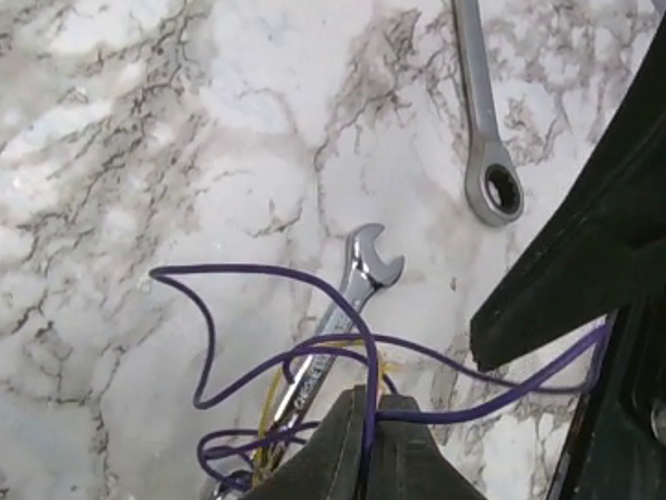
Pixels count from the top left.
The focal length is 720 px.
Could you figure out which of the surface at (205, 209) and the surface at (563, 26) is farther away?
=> The surface at (563, 26) is the farther one.
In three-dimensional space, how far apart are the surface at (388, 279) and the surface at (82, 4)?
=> About 157 mm apart.
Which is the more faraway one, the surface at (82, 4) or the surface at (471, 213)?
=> The surface at (471, 213) is further.
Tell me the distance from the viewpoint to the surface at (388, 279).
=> Approximately 320 mm.
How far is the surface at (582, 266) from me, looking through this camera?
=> Close to 175 mm.
